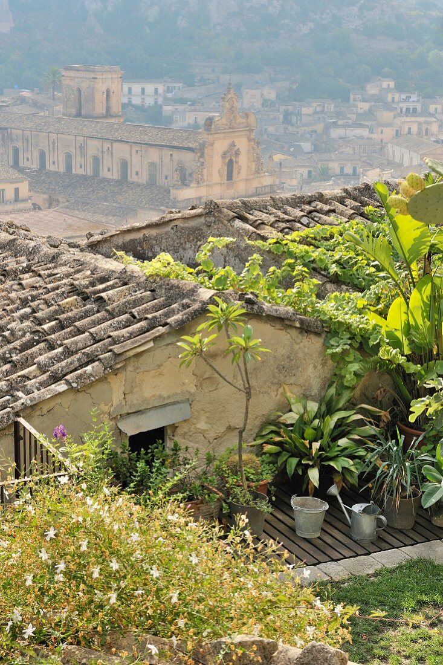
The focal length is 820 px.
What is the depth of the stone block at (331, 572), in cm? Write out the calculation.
Edge pixels: (316, 567), (351, 575)
Actual size ≈ 24.2 cm
Size in pixels = √((351 − 316)² + (575 − 567)²) = 36 px
Depth = focal length × actual size / size in pixels = 820 × 24.2 / 36 = 551.2 cm
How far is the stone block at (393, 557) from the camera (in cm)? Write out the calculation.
Edge pixels: (371, 554), (410, 557)
Actual size ≈ 28.2 cm
Size in pixels = √((410 − 371)² + (557 − 554)²) = 39 px
Depth = focal length × actual size / size in pixels = 820 × 28.2 / 39 = 592.9 cm
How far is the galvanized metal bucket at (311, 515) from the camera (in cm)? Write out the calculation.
Edge pixels: (309, 496), (309, 539)
Actual size ≈ 31.8 cm
Size in pixels = 539 − 496 = 43 px
Depth = focal length × actual size / size in pixels = 820 × 31.8 / 43 = 606.4 cm
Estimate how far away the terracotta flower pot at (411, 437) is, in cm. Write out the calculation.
Edge pixels: (398, 422), (406, 450)
Actual size ≈ 24.5 cm
Size in pixels = √((406 − 398)² + (450 − 422)²) = 29 px
Depth = focal length × actual size / size in pixels = 820 × 24.5 / 29 = 692.8 cm
